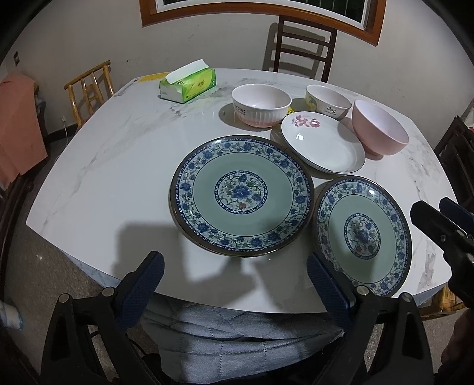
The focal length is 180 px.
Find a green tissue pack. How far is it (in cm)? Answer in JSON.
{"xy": [190, 80], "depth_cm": 36.9}
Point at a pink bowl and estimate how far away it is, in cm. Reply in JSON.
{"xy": [376, 127], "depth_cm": 24.0}
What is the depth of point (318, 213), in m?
0.220
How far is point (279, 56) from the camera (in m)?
0.782
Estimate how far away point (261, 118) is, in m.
0.291
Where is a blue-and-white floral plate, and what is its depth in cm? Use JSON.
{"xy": [242, 198], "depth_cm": 24.8}
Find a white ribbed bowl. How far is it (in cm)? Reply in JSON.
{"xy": [259, 98], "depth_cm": 34.7}
